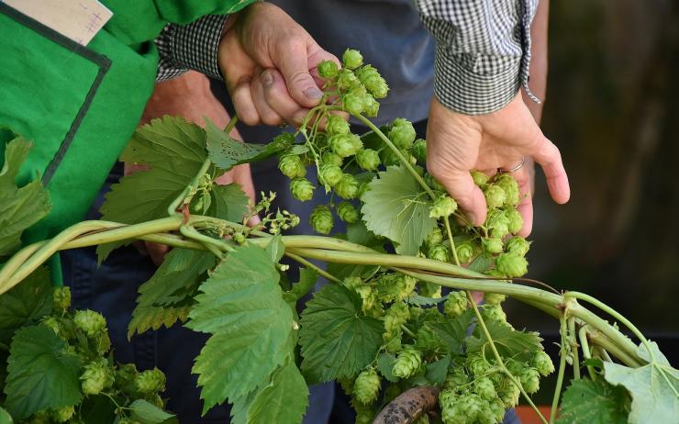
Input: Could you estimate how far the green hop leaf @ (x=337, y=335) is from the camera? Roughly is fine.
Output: 1.4 metres
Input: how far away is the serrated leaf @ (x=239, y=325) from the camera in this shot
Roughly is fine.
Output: 1.2 metres
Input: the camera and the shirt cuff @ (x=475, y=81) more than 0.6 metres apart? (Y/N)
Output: Y
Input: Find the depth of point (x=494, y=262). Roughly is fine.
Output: 1.4 metres
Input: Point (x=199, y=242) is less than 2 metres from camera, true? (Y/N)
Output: Y
